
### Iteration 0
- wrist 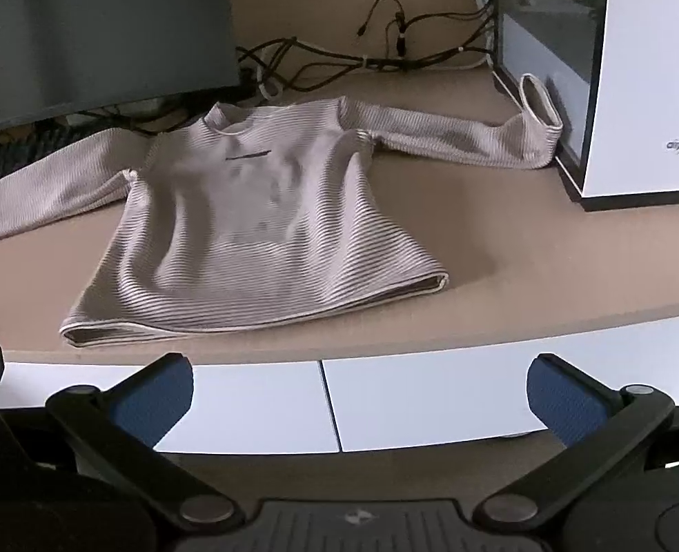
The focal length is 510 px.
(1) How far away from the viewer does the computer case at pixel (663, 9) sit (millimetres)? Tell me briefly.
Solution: Roughly 333 mm from the viewpoint.
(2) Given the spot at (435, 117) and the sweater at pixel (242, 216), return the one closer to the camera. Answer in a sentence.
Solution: Pretty sure it's the sweater at pixel (242, 216).
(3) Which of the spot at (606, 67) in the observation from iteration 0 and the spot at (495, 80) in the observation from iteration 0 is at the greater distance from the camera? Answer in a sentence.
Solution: I'd go with the spot at (495, 80) in the observation from iteration 0.

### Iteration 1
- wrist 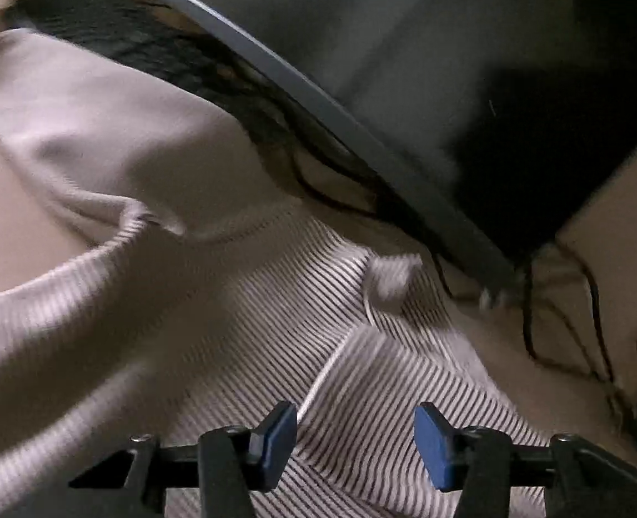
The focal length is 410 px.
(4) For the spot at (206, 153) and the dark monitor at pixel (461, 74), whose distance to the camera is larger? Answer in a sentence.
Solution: It's the spot at (206, 153).
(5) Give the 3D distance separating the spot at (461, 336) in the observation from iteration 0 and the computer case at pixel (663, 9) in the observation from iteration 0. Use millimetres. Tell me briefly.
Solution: 331 mm
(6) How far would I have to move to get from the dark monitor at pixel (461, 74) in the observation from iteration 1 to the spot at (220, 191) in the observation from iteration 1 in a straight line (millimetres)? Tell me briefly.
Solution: Around 145 mm, point to point.
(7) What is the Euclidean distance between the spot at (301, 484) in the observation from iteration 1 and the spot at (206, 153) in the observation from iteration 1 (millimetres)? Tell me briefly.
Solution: Estimated: 181 mm.
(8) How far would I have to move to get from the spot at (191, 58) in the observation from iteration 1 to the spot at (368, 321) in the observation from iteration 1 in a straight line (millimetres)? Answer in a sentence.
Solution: It comes to 235 mm.
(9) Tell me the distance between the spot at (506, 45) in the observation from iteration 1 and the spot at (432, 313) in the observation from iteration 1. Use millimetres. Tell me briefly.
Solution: Just about 164 mm.
